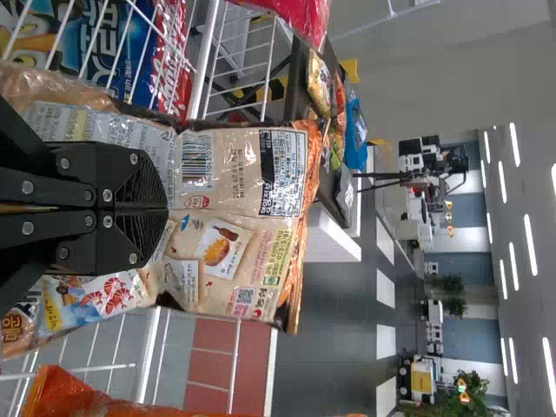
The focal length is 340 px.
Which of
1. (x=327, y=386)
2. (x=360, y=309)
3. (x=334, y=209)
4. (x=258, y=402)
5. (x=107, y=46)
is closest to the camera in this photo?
(x=107, y=46)

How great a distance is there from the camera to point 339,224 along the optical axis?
1.557 m

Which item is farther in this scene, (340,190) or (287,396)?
(287,396)

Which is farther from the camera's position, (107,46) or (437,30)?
(437,30)

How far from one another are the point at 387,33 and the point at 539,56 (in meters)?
0.699

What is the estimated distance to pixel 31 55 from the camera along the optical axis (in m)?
0.350

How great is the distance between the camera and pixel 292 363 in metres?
2.695

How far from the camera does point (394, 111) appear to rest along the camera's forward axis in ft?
6.699

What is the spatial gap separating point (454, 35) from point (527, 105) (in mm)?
634

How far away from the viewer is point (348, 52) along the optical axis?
70.52 inches

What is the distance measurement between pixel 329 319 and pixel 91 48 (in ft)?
11.004

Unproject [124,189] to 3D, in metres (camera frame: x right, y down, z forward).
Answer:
(-0.062, -0.007, 0.134)

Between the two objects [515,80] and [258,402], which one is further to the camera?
[258,402]

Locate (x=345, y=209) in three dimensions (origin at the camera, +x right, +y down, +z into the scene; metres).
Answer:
(0.277, 0.015, 1.498)

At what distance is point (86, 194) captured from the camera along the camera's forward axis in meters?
0.115

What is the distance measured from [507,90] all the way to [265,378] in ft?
7.461

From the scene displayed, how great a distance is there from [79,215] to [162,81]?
308 millimetres

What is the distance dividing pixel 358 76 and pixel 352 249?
0.996 meters

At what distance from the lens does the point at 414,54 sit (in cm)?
169.0

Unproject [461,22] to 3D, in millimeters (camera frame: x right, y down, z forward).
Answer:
(833, -857, 1570)

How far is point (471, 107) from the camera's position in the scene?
6.293 ft

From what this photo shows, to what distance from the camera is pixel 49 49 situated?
1.147ft

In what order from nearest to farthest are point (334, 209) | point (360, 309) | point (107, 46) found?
1. point (107, 46)
2. point (334, 209)
3. point (360, 309)
